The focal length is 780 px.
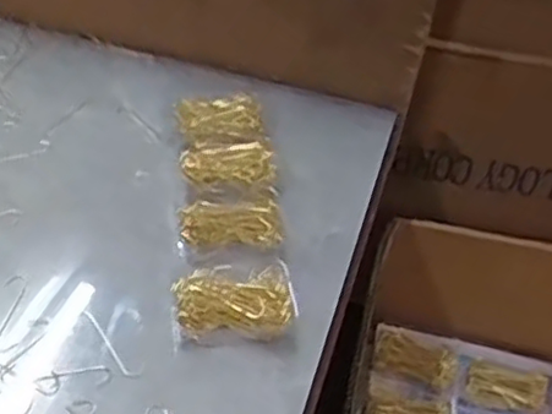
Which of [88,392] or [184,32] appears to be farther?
[184,32]

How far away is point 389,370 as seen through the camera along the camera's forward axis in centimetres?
74.1

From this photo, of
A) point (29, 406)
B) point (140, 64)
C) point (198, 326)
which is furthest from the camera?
point (140, 64)

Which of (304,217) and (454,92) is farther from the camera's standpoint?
(454,92)

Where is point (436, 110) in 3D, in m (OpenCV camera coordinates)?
(0.171, -0.103, 0.845)

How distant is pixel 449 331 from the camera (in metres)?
0.79

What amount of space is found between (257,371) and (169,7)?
0.42 metres

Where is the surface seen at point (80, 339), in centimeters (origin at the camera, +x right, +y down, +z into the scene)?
(-12.3, 8.3, 48.8)

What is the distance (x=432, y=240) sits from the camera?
72.1 cm

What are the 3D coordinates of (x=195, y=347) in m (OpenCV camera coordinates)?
(-0.051, 0.089, 0.494)

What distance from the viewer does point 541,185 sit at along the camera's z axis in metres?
0.79

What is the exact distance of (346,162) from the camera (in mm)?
652

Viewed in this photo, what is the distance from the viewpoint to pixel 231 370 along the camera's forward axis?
19.12 inches

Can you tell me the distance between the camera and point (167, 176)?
0.63 metres

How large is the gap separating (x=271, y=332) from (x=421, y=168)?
1.193 feet

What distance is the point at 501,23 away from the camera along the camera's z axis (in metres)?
0.73

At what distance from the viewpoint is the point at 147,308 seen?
1.674ft

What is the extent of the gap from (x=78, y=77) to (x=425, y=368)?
421 millimetres

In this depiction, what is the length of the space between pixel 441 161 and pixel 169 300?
0.39m

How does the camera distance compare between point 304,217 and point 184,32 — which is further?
point 184,32

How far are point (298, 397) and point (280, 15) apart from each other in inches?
14.46

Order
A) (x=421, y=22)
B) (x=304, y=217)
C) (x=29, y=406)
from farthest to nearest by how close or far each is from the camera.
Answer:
(x=421, y=22)
(x=304, y=217)
(x=29, y=406)

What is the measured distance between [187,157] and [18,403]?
0.802 ft
